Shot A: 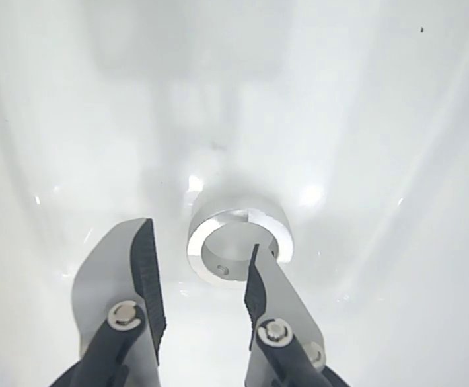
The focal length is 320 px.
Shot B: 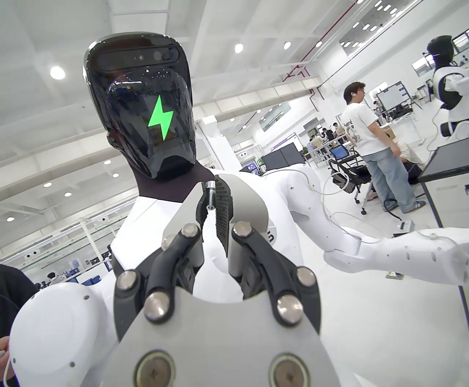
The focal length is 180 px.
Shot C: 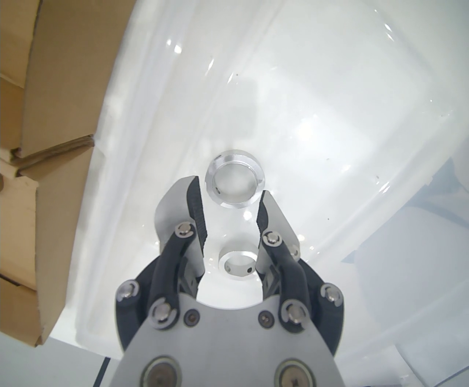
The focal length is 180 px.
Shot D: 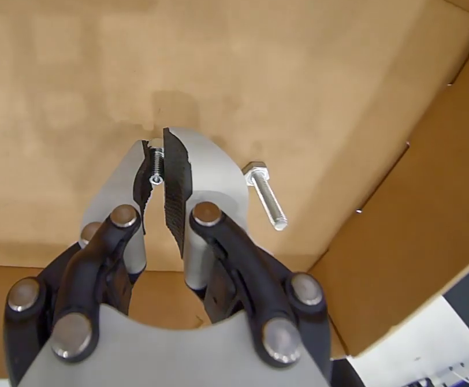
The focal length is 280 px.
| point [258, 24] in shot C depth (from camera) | 105 mm |
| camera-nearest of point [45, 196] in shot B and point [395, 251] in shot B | point [395, 251] in shot B |
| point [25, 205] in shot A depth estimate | 142 mm |
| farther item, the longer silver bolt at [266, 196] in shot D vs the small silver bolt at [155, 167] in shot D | the longer silver bolt |
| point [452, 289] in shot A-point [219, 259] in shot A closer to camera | point [219, 259] in shot A |
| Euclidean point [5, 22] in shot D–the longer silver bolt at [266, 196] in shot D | 137 mm |
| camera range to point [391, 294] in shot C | 222 mm |
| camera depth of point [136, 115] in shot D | 120 mm |
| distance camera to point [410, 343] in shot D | 4371 mm |
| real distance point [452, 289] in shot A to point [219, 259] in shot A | 137 mm |
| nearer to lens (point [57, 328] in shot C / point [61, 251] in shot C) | point [61, 251] in shot C |
